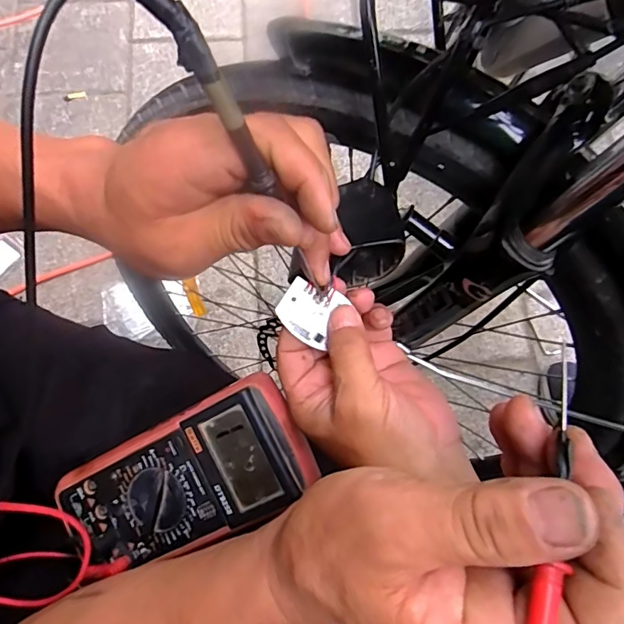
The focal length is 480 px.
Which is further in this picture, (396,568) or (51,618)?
(51,618)

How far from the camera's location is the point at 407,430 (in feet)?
0.838

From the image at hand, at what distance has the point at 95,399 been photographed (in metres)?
0.363

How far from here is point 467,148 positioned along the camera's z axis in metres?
0.320

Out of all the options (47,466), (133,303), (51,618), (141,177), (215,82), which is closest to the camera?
(215,82)

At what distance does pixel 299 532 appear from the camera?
196 mm

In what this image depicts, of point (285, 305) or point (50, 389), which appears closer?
point (285, 305)

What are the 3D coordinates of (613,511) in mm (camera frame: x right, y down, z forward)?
(100, 66, 158)

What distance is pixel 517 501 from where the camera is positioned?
162mm

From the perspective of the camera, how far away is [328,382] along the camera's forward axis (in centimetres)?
29.1

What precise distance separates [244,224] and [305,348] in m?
0.101

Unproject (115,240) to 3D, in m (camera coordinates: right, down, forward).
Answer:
(-0.101, -0.037, 0.245)

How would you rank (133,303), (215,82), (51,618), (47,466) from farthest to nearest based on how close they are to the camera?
1. (133,303)
2. (47,466)
3. (51,618)
4. (215,82)

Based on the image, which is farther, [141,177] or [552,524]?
[141,177]

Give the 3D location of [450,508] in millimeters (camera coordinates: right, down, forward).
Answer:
(48, 68, 167)

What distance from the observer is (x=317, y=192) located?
213 mm

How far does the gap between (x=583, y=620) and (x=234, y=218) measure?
0.660 ft

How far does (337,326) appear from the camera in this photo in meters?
0.278

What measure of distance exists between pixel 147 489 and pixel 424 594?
21.8 cm

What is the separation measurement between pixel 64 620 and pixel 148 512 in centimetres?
7.6

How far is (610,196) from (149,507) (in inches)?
13.42

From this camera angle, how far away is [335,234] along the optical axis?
271 millimetres

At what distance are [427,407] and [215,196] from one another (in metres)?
0.170
